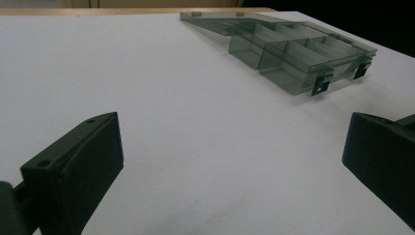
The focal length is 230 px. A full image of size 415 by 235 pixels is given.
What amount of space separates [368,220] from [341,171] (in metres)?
0.04

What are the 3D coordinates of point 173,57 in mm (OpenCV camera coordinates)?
(-44, -79, 294)

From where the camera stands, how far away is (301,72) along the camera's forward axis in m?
0.25

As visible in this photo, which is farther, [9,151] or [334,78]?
[334,78]

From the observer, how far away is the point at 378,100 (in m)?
0.30

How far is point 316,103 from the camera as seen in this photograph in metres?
0.27

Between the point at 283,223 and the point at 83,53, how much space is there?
10.51 inches

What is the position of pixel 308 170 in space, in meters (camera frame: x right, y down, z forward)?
(0.082, 0.043, 0.182)

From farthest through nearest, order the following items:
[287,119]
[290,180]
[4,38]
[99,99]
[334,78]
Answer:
[334,78]
[4,38]
[287,119]
[99,99]
[290,180]

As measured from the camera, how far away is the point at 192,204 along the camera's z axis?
0.14 meters

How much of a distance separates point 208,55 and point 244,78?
6.9 centimetres

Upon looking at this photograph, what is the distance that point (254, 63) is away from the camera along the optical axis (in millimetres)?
301

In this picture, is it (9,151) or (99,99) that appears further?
(99,99)

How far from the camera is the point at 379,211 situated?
0.16m

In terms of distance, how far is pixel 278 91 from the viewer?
0.894 feet

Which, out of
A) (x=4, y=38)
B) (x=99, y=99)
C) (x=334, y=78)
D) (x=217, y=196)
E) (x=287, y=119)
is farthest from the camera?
(x=334, y=78)

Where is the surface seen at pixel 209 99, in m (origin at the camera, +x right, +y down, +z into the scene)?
(0.003, -0.018, 0.234)

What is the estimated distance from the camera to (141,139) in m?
0.18

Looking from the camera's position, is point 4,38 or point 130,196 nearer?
point 130,196

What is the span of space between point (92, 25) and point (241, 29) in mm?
215

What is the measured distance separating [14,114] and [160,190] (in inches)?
5.14

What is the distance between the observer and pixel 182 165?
0.16 m
